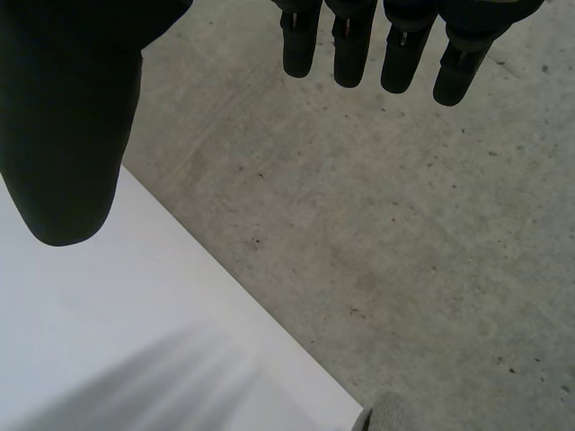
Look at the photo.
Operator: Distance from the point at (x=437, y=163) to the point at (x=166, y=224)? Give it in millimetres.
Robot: 463 mm
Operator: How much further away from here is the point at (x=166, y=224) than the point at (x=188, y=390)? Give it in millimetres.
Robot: 292 mm
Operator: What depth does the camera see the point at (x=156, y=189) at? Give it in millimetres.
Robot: 675 mm
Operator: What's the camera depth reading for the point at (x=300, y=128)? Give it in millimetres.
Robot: 625 mm
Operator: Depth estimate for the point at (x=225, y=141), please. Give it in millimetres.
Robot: 652 mm
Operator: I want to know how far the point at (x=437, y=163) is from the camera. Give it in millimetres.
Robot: 577 mm
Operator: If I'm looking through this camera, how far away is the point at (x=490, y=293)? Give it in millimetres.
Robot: 553 mm
